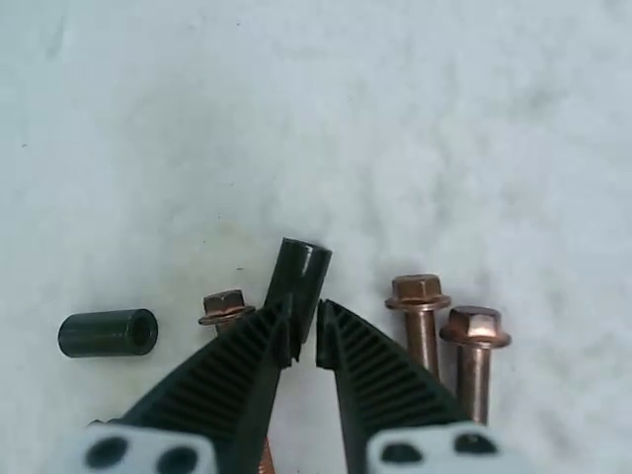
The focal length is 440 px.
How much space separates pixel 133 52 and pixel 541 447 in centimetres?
20.8

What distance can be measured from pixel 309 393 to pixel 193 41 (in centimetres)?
14.2

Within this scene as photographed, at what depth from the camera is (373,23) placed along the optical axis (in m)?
0.156

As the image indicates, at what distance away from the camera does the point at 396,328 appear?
15.2 centimetres

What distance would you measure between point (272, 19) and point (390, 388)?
0.138 metres

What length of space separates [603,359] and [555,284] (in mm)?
26

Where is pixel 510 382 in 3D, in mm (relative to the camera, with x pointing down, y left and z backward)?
(46, -59, -143)

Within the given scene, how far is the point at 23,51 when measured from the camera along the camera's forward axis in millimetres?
205

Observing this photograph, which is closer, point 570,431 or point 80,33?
point 570,431

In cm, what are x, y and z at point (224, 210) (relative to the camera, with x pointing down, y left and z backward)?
(-1.0, 3.8, -17.2)

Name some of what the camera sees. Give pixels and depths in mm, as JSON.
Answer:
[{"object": "loose sleeve", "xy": [107, 333], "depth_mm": 168}, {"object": "black sleeve", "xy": [299, 276], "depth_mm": 151}]

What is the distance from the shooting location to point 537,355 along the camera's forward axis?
0.141 meters

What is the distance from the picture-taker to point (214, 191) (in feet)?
0.566

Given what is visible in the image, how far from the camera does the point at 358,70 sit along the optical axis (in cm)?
15.7

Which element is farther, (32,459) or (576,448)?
(32,459)

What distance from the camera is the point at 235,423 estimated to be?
0.084 m

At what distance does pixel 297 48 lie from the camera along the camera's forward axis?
0.163 metres
